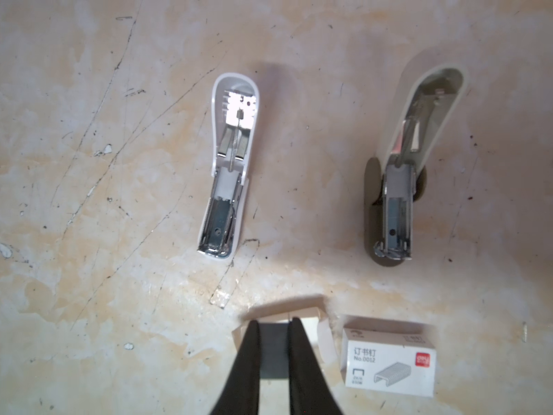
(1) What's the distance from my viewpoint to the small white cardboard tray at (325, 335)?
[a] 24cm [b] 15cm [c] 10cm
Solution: [b] 15cm
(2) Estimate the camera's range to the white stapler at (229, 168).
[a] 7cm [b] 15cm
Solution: [b] 15cm
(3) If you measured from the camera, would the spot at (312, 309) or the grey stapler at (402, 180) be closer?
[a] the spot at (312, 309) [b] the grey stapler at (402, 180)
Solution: [b] the grey stapler at (402, 180)
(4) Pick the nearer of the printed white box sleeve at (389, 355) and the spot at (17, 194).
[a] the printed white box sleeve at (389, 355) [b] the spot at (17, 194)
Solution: [a] the printed white box sleeve at (389, 355)
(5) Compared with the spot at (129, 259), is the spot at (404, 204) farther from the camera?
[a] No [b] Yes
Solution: [a] No
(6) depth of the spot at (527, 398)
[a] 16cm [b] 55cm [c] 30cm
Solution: [a] 16cm
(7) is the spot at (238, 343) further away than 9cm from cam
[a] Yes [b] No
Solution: [a] Yes
